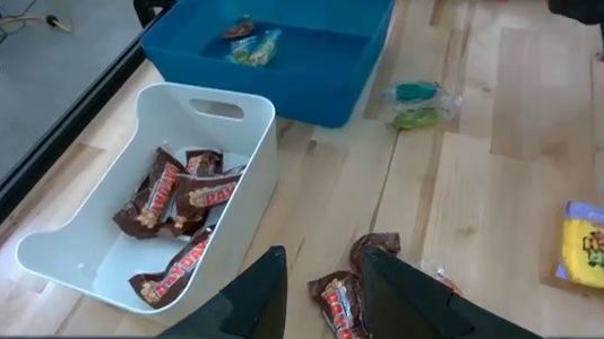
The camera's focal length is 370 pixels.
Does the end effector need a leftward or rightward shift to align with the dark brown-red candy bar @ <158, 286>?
left

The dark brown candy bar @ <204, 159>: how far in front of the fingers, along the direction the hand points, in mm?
approx. 246mm

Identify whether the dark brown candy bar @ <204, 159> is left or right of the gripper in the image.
left

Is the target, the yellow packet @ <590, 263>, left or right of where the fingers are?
right

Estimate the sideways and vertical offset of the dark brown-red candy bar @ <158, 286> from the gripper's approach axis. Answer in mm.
left: 114mm and down: 107mm

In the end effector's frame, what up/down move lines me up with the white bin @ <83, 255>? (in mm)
down: 96mm

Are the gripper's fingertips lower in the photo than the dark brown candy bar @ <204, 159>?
yes

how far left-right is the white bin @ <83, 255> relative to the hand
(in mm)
left: 187mm

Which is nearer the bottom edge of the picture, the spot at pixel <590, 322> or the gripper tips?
the spot at pixel <590, 322>

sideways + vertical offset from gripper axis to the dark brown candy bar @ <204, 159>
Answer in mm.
left: 95mm and down: 31mm

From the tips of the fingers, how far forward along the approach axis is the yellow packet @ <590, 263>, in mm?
approx. 140mm

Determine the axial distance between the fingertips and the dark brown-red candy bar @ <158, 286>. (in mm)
approx. 147mm

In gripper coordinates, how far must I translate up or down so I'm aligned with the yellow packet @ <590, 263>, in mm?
down: 83mm

